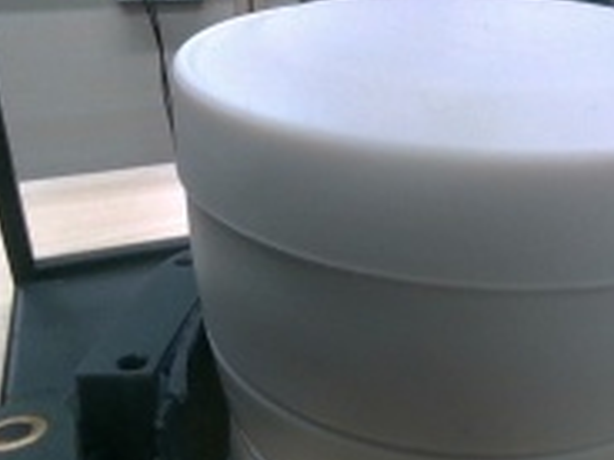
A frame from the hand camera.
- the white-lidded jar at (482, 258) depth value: 0.052m
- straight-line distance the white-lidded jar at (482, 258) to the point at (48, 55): 1.741m
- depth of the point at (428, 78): 0.063m
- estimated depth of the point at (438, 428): 0.061m
